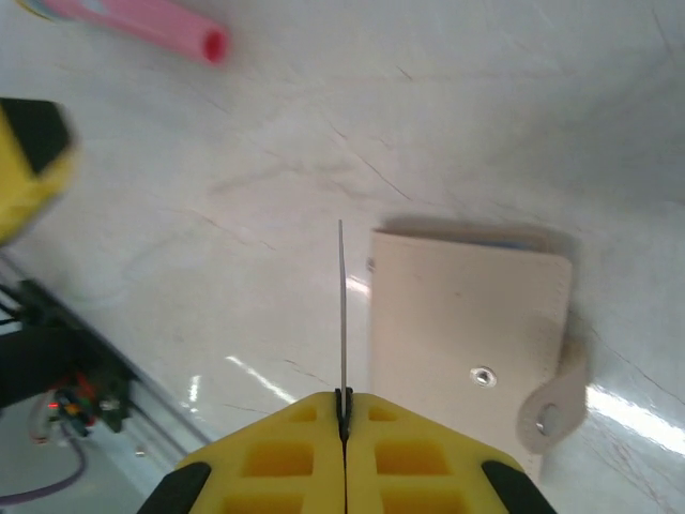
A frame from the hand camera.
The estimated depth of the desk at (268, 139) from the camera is 0.226 m.
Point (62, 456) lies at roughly 0.466 m from the camera.
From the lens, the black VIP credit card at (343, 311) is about 0.219 m away.
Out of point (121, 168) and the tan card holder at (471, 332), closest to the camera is the tan card holder at (471, 332).
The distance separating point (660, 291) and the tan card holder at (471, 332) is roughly 0.064 m.
